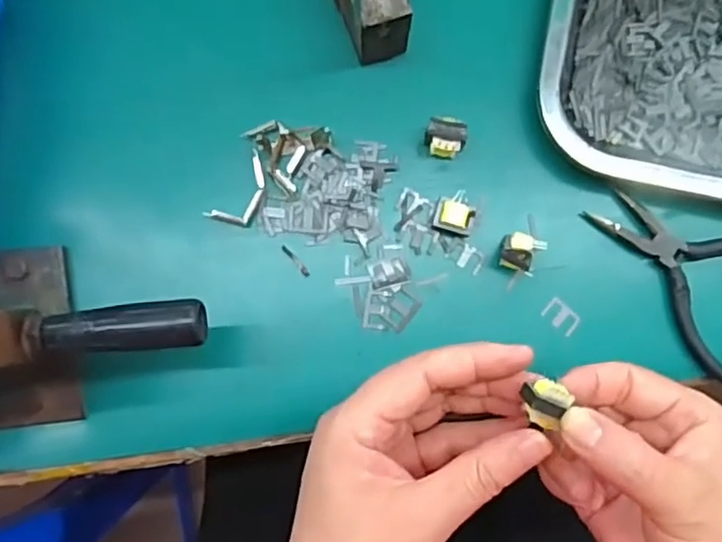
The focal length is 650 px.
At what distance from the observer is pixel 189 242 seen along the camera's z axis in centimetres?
31.9

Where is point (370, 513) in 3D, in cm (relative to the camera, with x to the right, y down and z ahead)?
(0.4, 9.0, 23.7)

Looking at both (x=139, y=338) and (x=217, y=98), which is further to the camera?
(x=217, y=98)

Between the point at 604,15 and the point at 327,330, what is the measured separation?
8.48 inches

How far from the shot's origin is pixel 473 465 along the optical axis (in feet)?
0.791

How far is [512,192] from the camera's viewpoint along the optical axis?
1.071 feet

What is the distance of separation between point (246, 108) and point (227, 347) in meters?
0.117

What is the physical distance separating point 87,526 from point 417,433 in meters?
0.494

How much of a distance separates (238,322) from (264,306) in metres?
0.014

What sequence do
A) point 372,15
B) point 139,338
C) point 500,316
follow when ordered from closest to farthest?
point 139,338 → point 372,15 → point 500,316

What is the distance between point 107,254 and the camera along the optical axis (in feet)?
1.042

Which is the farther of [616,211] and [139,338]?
[616,211]

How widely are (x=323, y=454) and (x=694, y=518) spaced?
0.472 ft

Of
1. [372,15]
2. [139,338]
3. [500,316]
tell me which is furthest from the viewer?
[500,316]

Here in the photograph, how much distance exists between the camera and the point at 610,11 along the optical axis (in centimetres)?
32.8

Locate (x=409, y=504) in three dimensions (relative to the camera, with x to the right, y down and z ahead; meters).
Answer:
(0.018, 0.087, 0.237)

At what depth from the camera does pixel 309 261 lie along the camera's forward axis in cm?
32.2

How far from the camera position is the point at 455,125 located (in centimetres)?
31.6

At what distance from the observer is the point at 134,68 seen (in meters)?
0.326

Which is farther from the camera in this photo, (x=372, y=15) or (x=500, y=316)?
(x=500, y=316)

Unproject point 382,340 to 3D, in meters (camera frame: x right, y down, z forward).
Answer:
(0.011, 0.035, 0.320)

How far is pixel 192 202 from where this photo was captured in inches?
12.53

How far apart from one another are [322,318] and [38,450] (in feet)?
0.464
